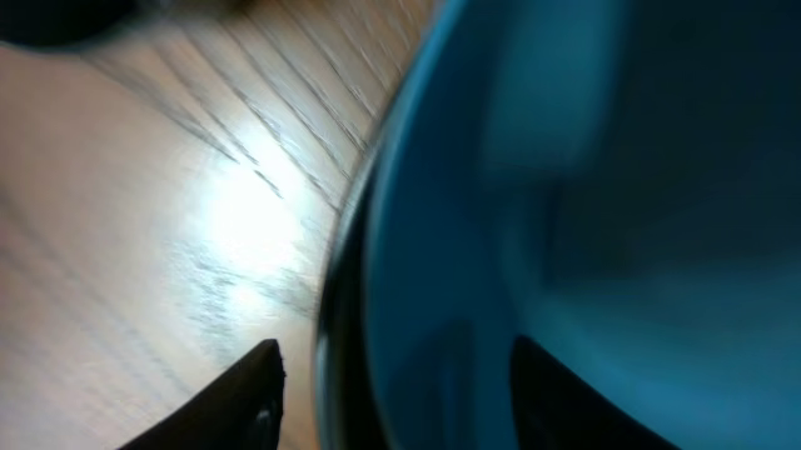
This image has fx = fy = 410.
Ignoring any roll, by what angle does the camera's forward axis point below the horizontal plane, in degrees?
69
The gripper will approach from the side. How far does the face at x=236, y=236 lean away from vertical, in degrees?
90
